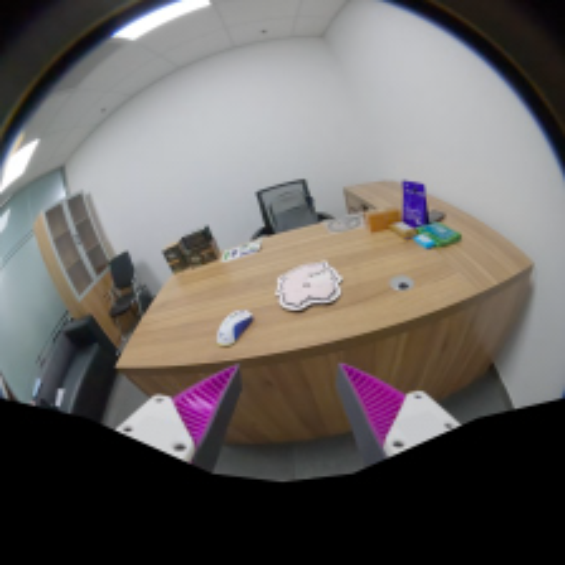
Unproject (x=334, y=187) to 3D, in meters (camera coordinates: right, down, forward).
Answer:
(0.498, -0.913, 1.970)

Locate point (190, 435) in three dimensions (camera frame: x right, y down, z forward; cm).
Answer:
(-3.8, 6.3, 6.8)

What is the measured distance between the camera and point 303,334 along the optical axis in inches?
19.74

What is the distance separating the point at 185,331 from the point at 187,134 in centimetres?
197.4

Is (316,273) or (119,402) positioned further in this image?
(119,402)

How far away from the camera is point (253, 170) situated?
1876 mm

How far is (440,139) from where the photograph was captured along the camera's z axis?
807mm

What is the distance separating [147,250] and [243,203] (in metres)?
1.301

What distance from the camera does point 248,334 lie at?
550 millimetres

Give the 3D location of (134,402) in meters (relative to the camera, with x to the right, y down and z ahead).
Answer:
(-1.183, 0.963, 1.247)

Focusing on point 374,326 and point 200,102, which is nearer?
point 374,326

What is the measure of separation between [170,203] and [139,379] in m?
1.950

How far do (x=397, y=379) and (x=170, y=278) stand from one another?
3.605 ft

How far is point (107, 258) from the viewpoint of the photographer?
2.095m

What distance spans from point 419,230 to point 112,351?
249.3 cm

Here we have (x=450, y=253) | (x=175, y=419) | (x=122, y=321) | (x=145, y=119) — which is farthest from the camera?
(x=122, y=321)

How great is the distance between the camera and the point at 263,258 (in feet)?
2.985

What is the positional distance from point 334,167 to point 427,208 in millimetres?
1408

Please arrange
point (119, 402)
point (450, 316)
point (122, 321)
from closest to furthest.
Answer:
1. point (450, 316)
2. point (119, 402)
3. point (122, 321)

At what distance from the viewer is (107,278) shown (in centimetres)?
201.5

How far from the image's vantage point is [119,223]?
2037 mm

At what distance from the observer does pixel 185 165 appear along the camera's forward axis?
180.0 cm
